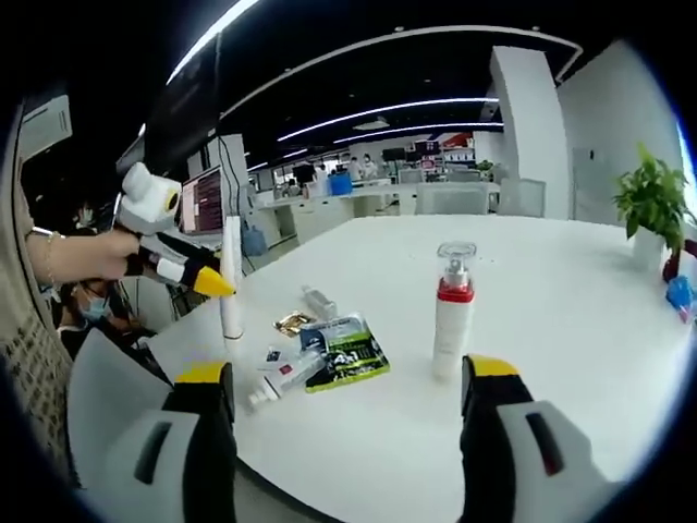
[request] Is the small tube @ 286,377 less than 20 cm away from where the picture was taken? Answer in JSON.
[reply] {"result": false}
[request] What's the distance from my viewpoint to the green sachet @ 343,352? (Unit: centimetres) No need to be exact. Answer in JSON.
[reply] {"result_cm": 32}
[request] How far is point 493,320 from me, looking through this camera? (Unit: centimetres) No need to be exact. Answer in JSON.
[reply] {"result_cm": 31}
[request] Please tell me the depth of point 381,295 as seen from the camera. (Unit: centimetres) No need to be exact. Answer in JSON.
[reply] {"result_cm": 47}
[request] Distance of point 439,335 from the lens? (Unit: centimetres) No need to be exact. Answer in JSON.
[reply] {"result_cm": 22}
[request] How far away does point 445,75 sit from the point where this was shot? (Unit: centimetres) No need to be exact. Answer in JSON.
[reply] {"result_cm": 262}
[request] Estimate the camera's range to point 479,147. (Unit: centimetres) No need to be exact. Answer in JSON.
[reply] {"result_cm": 457}
